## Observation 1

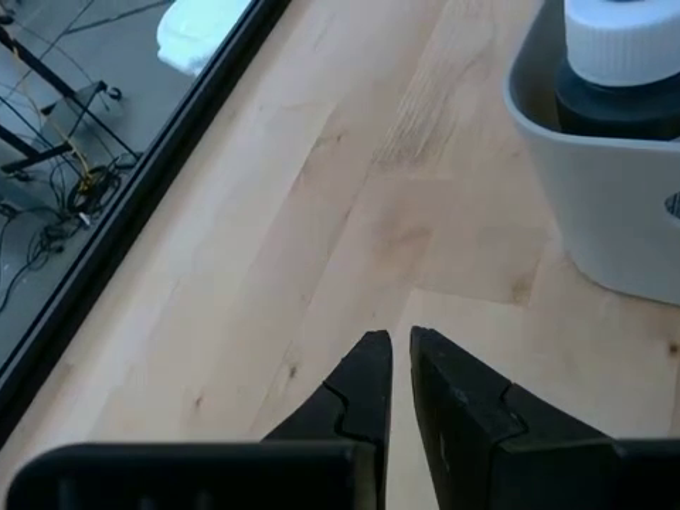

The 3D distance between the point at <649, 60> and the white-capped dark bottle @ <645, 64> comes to 0.1 cm.
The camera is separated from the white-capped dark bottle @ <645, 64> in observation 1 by 9.0 cm.
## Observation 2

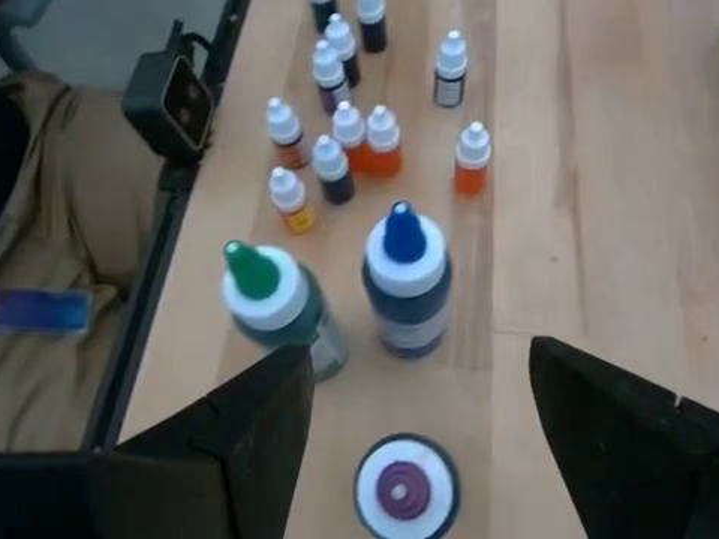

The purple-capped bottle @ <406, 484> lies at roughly 13.1 cm from the camera.
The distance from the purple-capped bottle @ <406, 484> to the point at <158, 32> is 175.5 cm.
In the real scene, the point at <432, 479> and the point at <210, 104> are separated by 27.3 cm, point to point.
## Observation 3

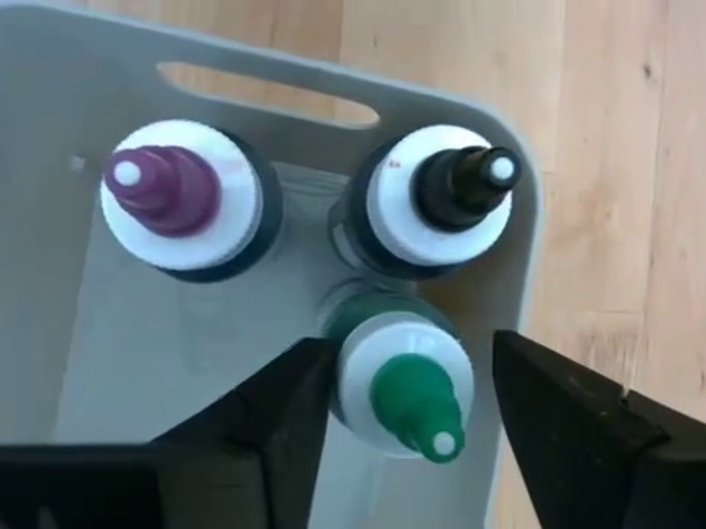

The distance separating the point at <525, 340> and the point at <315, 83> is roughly 7.2 cm.
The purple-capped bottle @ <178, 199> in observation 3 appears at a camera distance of 7.5 cm.
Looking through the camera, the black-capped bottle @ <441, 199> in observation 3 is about 7.9 cm away.
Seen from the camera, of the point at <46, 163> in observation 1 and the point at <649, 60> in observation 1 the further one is the point at <46, 163> in observation 1.
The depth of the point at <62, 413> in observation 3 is 17.1 cm.
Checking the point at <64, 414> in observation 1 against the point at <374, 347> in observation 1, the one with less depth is the point at <374, 347> in observation 1.
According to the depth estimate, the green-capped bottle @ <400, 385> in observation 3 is 8.2 cm from the camera.
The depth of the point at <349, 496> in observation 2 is 22.2 cm.
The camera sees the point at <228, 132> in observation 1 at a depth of 32.5 cm.
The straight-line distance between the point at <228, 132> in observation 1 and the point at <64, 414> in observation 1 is 20.1 cm.
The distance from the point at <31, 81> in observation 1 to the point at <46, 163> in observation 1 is 75.7 cm.
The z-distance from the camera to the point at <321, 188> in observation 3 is 18.2 cm.
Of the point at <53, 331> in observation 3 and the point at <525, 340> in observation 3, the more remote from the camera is the point at <53, 331> in observation 3.
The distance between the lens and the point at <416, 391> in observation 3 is 7.9 cm.
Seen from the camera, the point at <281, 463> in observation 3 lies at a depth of 6.7 cm.
